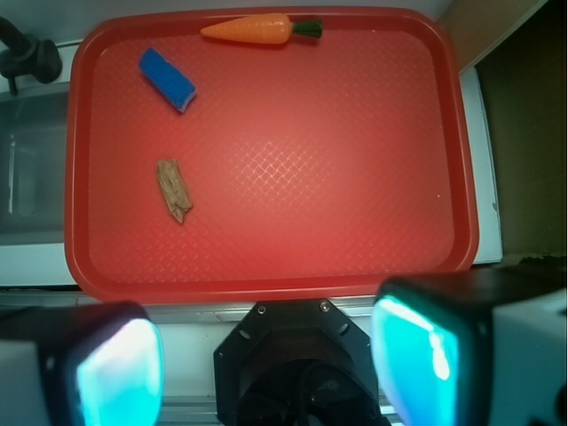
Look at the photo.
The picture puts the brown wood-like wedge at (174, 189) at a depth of 29.1 cm.
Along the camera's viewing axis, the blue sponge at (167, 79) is 29.4 cm out.
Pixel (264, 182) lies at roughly 29.8 cm from the camera.
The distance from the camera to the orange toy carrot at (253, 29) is 29.5 cm.
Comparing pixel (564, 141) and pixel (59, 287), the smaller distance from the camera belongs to pixel (564, 141).
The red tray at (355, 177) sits 29.9 cm from the camera.
